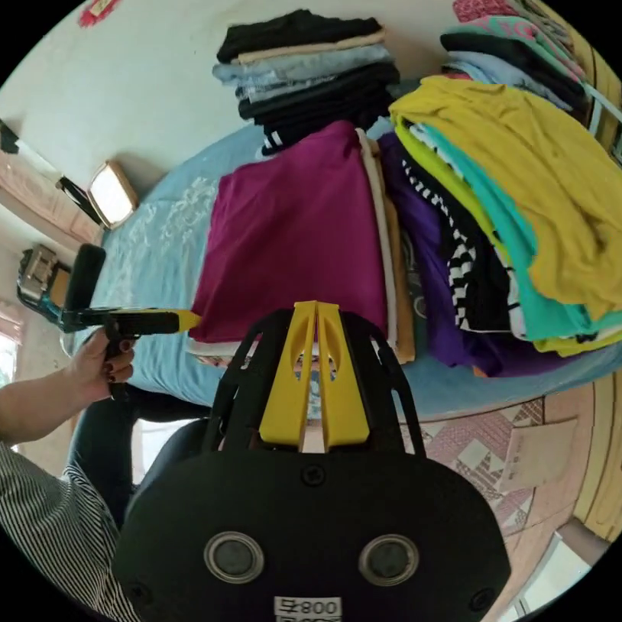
From the camera's viewpoint, the closer of pixel x=442, y=437 and pixel x=240, y=234 is pixel x=240, y=234.
Measured in 3D, the distance from pixel x=240, y=234 to pixel x=149, y=186 is 62.1 inches.
Comparing pixel x=149, y=186 and pixel x=464, y=177, the smaller distance from the camera belongs to pixel x=464, y=177.
